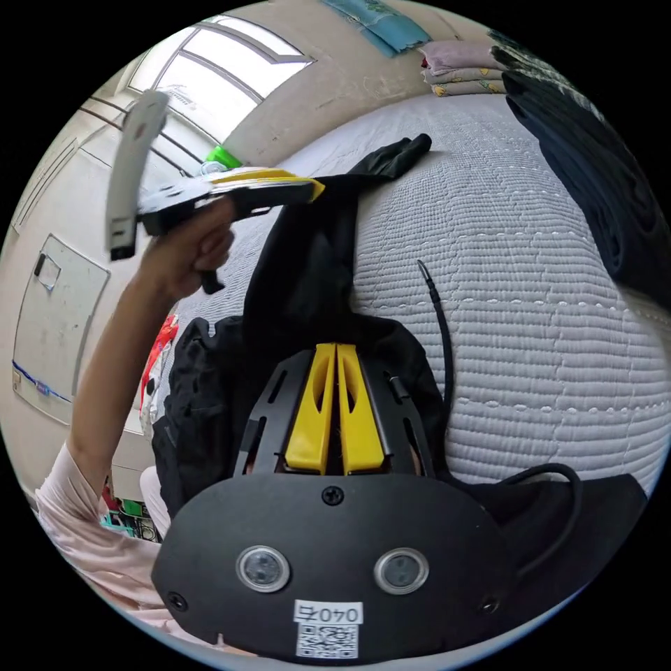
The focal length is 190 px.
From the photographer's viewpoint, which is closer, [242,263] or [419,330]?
[419,330]

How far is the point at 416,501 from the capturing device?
0.040 m

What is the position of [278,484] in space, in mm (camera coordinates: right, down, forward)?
(-16, 40, 45)

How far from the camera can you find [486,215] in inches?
5.52

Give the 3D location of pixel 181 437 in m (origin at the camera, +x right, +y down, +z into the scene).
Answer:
(-0.257, 0.156, 0.244)

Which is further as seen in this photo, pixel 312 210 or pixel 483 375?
pixel 312 210

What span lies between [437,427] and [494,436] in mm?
40

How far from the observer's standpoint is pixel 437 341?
0.140 meters

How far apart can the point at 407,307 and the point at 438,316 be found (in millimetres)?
32

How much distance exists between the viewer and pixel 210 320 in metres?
0.486

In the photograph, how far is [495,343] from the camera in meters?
0.111

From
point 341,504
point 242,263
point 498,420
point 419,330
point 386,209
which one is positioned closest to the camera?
point 341,504

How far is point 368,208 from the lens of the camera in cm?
25.9

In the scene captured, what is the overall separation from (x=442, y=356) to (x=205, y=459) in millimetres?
321

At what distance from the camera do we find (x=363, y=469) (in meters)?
0.057

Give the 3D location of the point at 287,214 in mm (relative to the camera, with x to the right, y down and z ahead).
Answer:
(-66, -179, 233)

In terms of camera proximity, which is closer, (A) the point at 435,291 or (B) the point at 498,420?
(B) the point at 498,420

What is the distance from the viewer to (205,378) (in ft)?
0.870

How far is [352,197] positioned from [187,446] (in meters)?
0.497

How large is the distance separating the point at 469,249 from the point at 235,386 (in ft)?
1.014

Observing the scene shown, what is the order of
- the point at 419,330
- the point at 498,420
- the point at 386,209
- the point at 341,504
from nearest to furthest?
the point at 341,504 < the point at 498,420 < the point at 419,330 < the point at 386,209

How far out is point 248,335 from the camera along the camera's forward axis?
0.207m

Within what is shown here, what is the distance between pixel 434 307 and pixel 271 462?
0.157 metres
